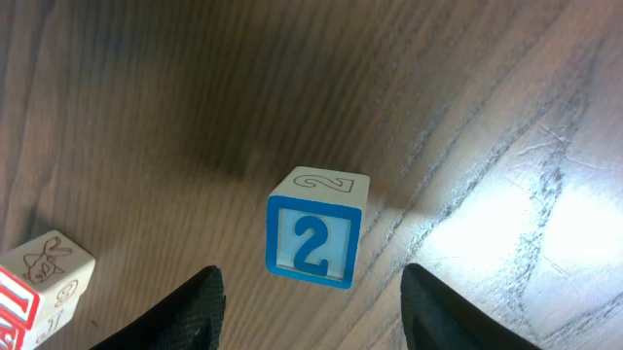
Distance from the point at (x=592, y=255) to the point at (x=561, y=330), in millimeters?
33
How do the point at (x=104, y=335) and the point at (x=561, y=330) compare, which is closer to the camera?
point at (x=561, y=330)
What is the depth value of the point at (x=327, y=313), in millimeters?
143
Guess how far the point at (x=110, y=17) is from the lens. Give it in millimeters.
125
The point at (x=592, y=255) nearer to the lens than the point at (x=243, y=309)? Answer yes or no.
yes
